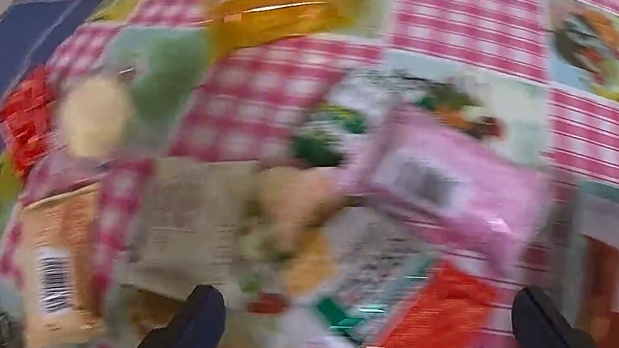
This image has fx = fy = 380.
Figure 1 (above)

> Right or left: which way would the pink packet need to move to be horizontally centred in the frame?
left
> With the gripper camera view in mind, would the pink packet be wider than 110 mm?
no
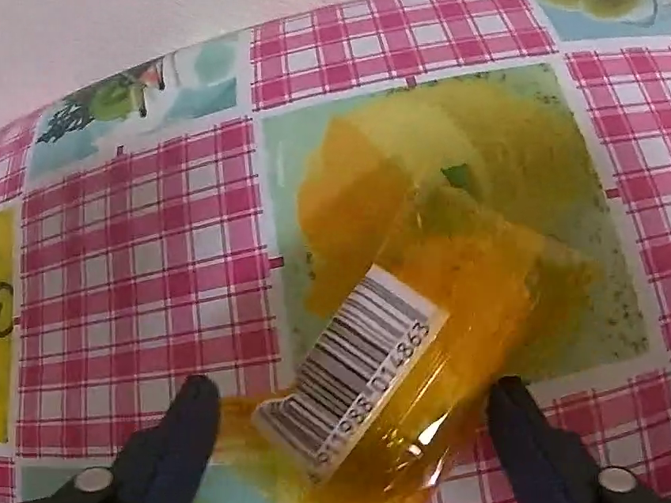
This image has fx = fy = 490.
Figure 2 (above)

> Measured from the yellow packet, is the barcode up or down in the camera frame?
up
